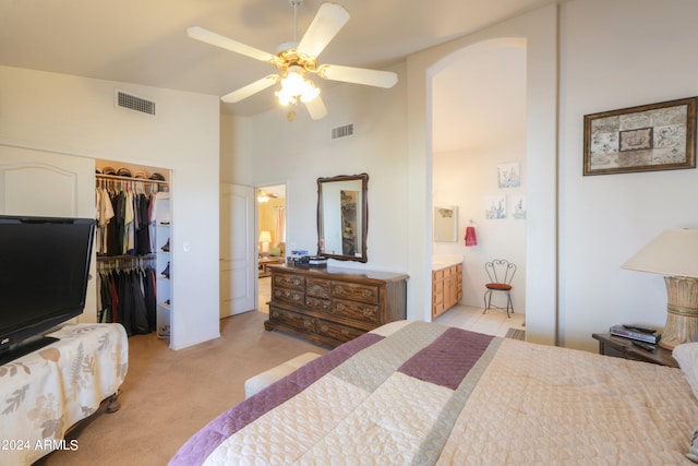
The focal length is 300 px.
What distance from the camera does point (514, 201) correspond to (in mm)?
4727

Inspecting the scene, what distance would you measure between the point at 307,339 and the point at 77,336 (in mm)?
2122

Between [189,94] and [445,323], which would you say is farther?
[445,323]

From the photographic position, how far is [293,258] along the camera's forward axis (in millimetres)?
3807

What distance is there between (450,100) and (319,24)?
8.40ft

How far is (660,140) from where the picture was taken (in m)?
1.83

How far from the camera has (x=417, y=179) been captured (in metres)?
2.90

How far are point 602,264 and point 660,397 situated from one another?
1209mm

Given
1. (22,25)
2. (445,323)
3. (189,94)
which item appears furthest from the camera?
(445,323)

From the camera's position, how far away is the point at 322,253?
3.85 meters

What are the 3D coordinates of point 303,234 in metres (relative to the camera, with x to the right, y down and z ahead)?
(-0.62, 0.02, 4.09)

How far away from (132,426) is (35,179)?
208 centimetres

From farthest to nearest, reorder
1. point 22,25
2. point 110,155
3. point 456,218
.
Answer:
point 456,218, point 110,155, point 22,25

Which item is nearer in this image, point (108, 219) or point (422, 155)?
point (422, 155)

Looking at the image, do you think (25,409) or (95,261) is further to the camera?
(95,261)

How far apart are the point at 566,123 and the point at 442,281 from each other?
264 cm

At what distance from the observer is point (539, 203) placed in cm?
220

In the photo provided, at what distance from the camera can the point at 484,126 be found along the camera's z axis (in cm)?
421

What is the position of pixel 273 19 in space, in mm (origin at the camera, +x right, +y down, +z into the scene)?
(-559, -1577, 2195)

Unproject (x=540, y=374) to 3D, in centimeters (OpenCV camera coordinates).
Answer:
(81, 60, 126)

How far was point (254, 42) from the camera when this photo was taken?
247cm

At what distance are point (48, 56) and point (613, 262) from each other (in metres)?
4.35

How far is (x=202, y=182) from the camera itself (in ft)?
11.2
